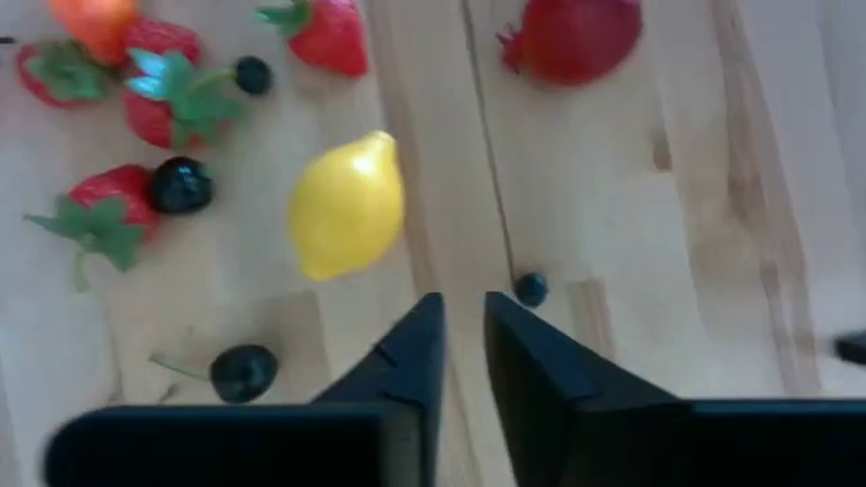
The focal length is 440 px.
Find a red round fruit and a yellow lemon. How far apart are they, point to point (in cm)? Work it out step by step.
Red round fruit: pixel (568, 33), depth ≈ 16.9 cm
Yellow lemon: pixel (344, 203), depth ≈ 16.0 cm
Offset across the image ≈ 10.8 cm
Depth offset = 16.9 - 16.0 = 0.9 cm
Straight-line distance = √(offset across the image² + depth offset²) = √(10.8² + 0.9²) = 10.8 cm
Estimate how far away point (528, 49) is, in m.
0.18
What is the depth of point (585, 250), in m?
0.20
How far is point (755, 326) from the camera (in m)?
0.21
